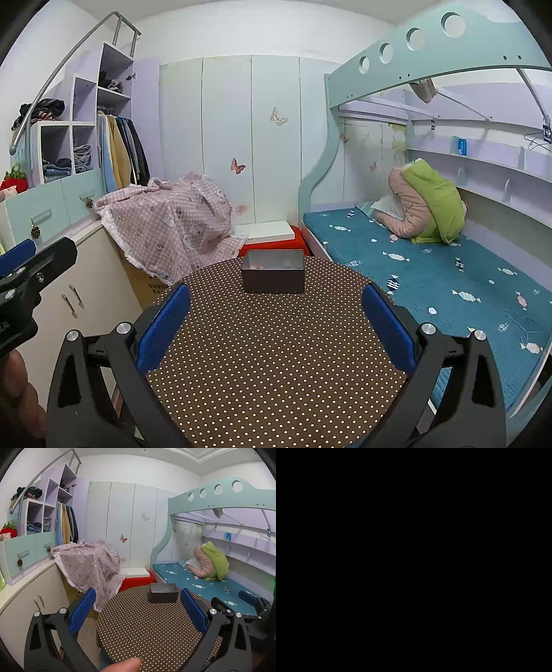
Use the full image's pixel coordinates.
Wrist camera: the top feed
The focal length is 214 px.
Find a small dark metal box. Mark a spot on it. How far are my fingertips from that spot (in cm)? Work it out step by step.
Where the fingertips would meet: at (277, 283), depth ≈ 12.9 cm
Small dark metal box: at (273, 275), depth ≈ 45.9 cm
Ahead = object depth - fingertip depth = 45.9 - 12.9 = 33.0 cm
Right of the fingertips ≈ -0.5 cm
Down from the fingertips ≈ 7.6 cm
Distance = √(ahead² + right² + down²) = √(33.0² + (-0.5)² + 7.6²) = 33.9 cm
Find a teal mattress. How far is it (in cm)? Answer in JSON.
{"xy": [430, 275], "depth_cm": 86.7}
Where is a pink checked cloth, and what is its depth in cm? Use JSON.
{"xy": [172, 223], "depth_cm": 94.0}
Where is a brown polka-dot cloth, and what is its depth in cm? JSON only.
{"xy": [276, 361], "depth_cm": 30.1}
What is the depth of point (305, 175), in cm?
175.3
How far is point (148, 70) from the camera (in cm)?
114.7
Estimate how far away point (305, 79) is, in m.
1.459
